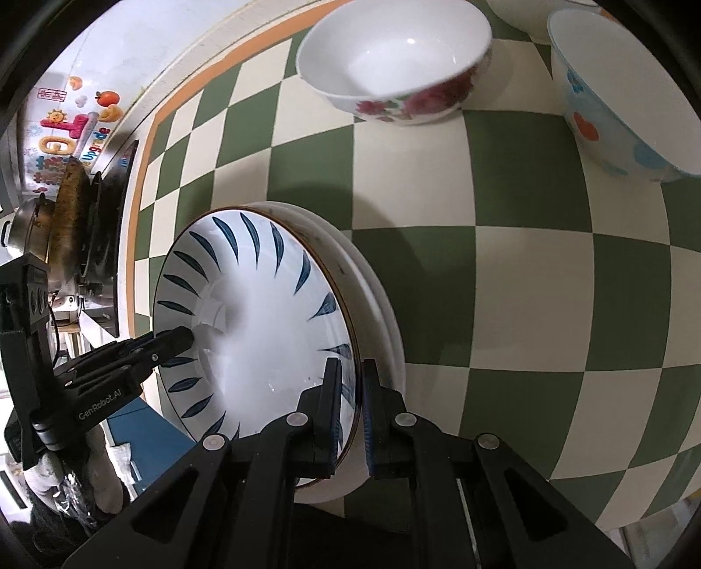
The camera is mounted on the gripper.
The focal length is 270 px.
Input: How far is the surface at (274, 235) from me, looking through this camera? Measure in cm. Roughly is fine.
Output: 14 cm
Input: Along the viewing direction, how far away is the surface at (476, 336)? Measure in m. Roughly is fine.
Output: 0.13 m
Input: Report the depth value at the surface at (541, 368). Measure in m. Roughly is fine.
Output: 0.11 m
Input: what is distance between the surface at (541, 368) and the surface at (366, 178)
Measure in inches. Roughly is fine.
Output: 6 in
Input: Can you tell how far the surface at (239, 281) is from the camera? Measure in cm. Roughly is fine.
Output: 17 cm
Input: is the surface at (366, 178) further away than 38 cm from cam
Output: no
